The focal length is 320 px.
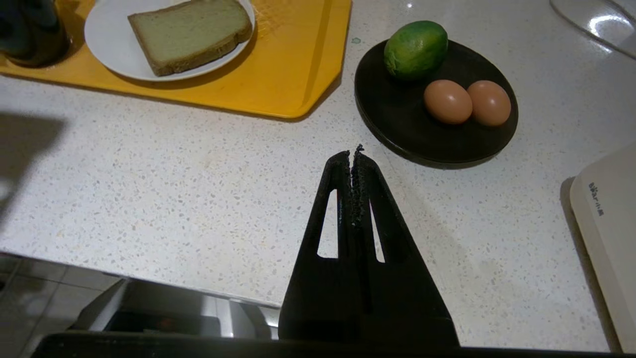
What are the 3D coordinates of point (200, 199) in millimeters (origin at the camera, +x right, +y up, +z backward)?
(-119, -18, -322)

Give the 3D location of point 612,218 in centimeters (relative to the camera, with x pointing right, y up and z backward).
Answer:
(26.7, -3.4, -28.9)

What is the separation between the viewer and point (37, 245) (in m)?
0.29

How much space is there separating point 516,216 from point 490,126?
0.348 feet

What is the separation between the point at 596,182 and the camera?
0.31 m

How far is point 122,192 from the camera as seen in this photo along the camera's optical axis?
1.045 feet

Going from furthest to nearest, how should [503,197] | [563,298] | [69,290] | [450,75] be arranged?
[69,290]
[450,75]
[503,197]
[563,298]

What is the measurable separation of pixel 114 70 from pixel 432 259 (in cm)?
40.1

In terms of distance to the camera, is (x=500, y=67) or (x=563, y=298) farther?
(x=500, y=67)

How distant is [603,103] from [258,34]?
1.567 feet

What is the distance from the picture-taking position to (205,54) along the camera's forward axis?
14.71 inches

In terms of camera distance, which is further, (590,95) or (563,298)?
(590,95)

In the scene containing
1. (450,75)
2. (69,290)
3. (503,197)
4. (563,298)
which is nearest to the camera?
(563,298)

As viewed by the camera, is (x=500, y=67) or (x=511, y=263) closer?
(x=511, y=263)

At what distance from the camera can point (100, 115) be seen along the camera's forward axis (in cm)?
35.6

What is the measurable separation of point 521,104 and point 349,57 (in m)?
0.23

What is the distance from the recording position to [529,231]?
33.6 cm

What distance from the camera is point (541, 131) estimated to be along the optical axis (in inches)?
15.73

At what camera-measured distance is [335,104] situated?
1.280 ft

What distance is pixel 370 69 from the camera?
401 mm

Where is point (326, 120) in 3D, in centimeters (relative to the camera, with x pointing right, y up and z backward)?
(0.9, 7.2, -37.8)

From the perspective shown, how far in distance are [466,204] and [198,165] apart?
288 mm

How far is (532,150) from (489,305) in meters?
0.20
